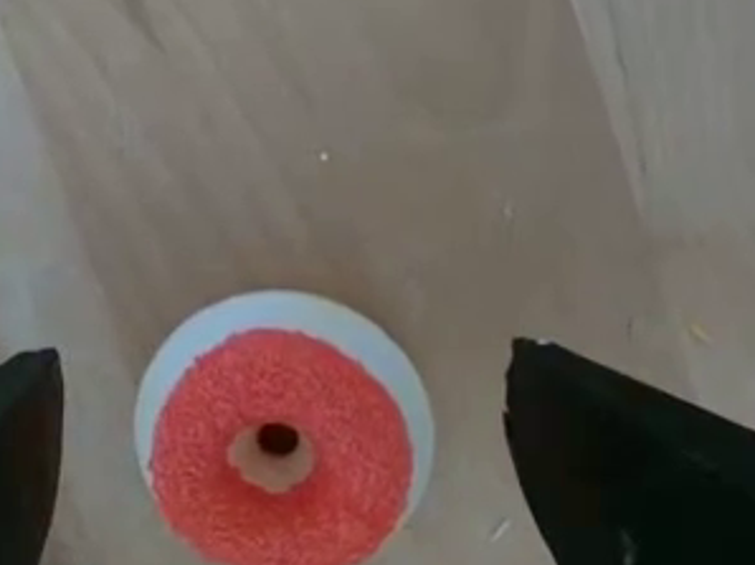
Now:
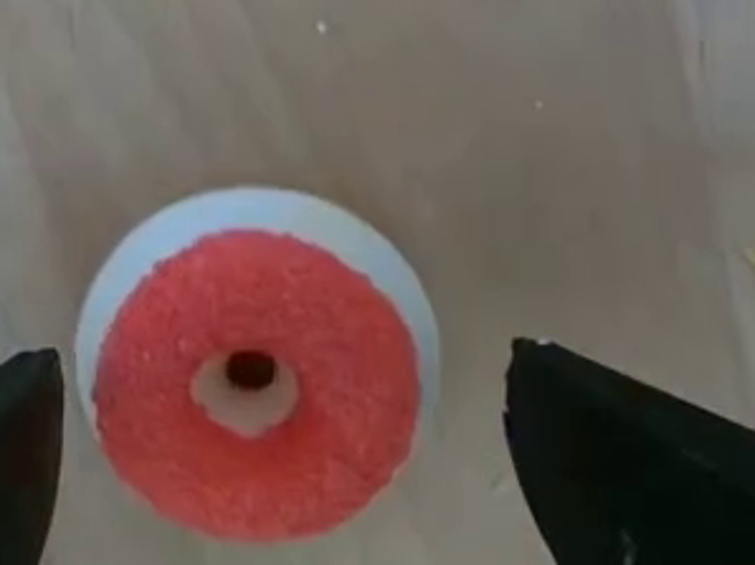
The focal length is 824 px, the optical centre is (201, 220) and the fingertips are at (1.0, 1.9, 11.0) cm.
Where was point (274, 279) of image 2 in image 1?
[289, 368]
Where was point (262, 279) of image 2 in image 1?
[279, 368]
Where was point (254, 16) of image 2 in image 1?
[268, 149]
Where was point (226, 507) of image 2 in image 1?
[259, 552]
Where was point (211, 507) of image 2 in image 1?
[247, 553]
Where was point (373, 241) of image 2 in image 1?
[371, 333]
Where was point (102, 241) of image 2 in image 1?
[151, 338]
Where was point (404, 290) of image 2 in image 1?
[395, 374]
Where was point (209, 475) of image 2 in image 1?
[244, 525]
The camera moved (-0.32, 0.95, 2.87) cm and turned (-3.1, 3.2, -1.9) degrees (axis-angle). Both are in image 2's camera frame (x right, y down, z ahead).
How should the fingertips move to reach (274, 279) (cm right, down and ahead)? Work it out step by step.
Match in image 1: (289, 368)
Lens distortion: small
With the camera's turn undone = (289, 368) rotated by (3.1, -3.2, 1.9) degrees = (238, 324)
Parallax in y = 324 - 279 = 45 px
Pixels from centre = 324 - 220 = 104 px
Depth = (focal length * move down - pixels from centre * move ahead) / parallax = (824 * 0.95 - 104 * 2.87) / 45 = (782.8 - 298.48) / 45 = 484.32 / 45 = 10.8 cm
Right of the camera = (x - centre x) * depth / focal length = (274 - 201) * 10.8 / 824 = 1.0 cm
Down from the camera = (y - centre y) * depth / focal length = (279 - 220) * 10.8 / 824 = 0.8 cm
Offset = (right, down, depth) - fingertips = (1.0, 0.8, 10.8) - (1.0, 1.9, 11.0) = (0.0, -1.1, -0.2) cm
Between the fingers? maybe
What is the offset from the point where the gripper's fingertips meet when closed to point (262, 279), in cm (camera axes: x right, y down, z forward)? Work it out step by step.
Match in image 1: (279, 368)
Lens distortion: small
With the camera's turn undone = (279, 368) rotated by (3.1, -3.2, 1.9) degrees = (228, 324)
Parallax in y = 324 - 279 = 45 px
Pixels from centre = 324 - 220 = 104 px
Depth = (focal length * move down - pixels from centre * move ahead) / parallax = (824 * 0.95 - 104 * 2.87) / 45 = (782.8 - 298.48) / 45 = 484.32 / 45 = 10.8 cm
Right of the camera = (x - centre x) * depth / focal length = (262 - 201) * 10.8 / 824 = 0.8 cm
Down from the camera = (y - centre y) * depth / focal length = (279 - 220) * 10.8 / 824 = 0.8 cm
Offset = (right, down, depth) - fingertips = (0.8, 0.8, 10.8) - (1.0, 1.9, 11.0) = (-0.2, -1.1, -0.2) cm
Between the fingers? maybe
